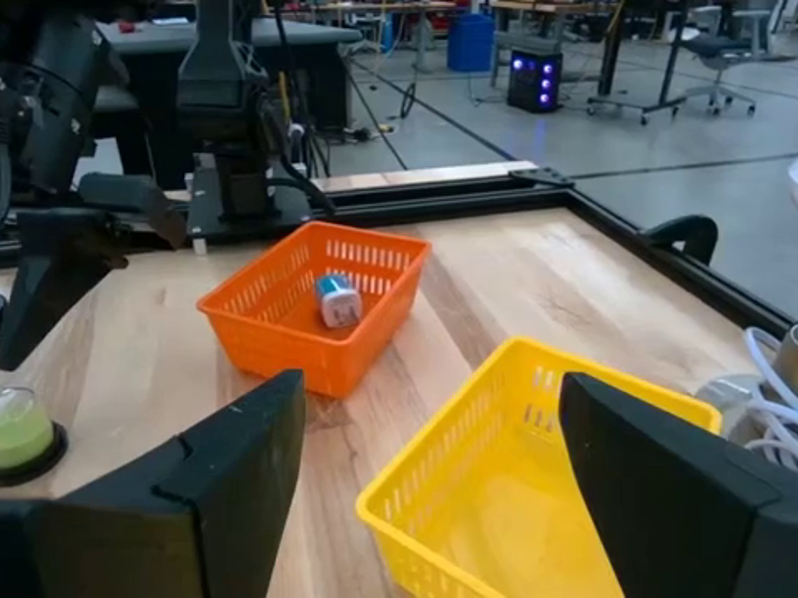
The TCP must translate sideways to align with the yellow basket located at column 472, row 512, by 3.6 cm right.
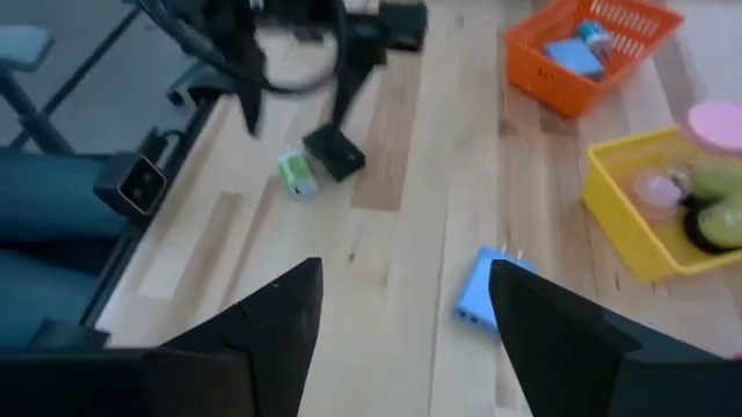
The TCP must translate sideways to align with the pink disc, by 21.8 cm right.
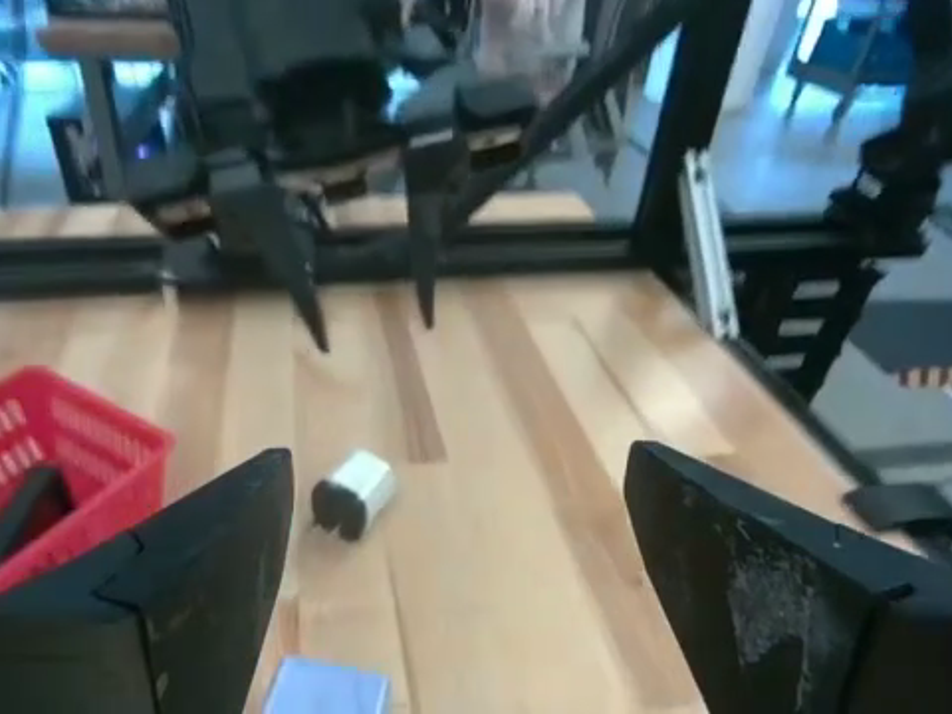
The TCP must translate sideways to align with the blue block, by 4.8 cm left.
